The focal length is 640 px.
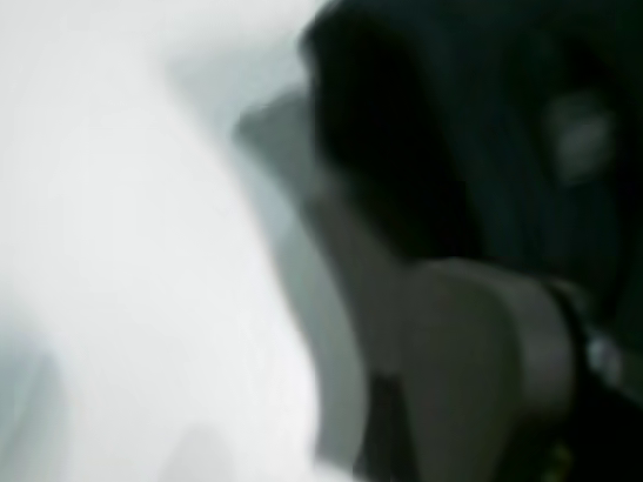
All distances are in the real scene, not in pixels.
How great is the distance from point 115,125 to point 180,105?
21 millimetres

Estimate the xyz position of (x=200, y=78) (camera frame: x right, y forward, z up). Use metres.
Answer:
(-0.038, 0.201, 0.051)

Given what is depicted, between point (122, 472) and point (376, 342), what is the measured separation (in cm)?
8.6

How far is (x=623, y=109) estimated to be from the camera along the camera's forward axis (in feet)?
0.660

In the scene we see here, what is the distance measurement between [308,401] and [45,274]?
86 mm

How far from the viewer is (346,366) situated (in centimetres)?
19.9

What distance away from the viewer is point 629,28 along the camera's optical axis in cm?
20.3

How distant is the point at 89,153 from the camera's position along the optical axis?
0.182 metres

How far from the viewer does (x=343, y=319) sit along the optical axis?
20.2 cm

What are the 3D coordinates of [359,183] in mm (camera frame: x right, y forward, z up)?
(10, 209, 17)

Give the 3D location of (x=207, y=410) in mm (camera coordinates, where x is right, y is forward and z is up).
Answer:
(-33, 180, -49)

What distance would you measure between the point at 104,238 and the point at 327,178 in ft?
0.240

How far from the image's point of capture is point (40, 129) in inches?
6.97

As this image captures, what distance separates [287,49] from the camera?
0.215 m

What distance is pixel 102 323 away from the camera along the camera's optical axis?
0.568ft

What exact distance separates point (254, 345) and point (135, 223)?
5.0cm

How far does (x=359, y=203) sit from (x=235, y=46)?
0.207 feet

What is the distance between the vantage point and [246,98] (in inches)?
8.10
